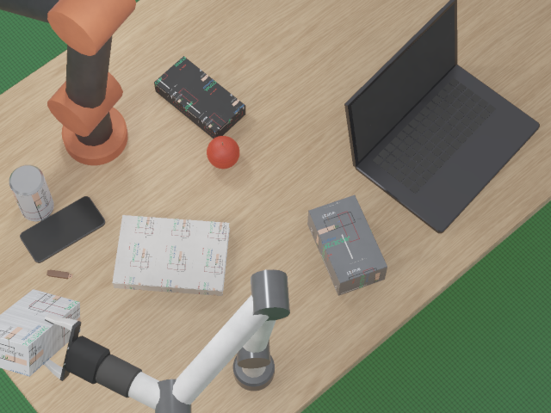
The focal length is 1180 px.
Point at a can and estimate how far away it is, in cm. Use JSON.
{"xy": [31, 193], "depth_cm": 220.7}
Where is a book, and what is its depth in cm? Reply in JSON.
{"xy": [171, 255], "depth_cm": 225.4}
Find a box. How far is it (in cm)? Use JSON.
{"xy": [33, 331], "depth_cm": 188.9}
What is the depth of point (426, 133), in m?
2.389
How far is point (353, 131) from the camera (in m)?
2.263
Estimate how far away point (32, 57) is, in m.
3.362
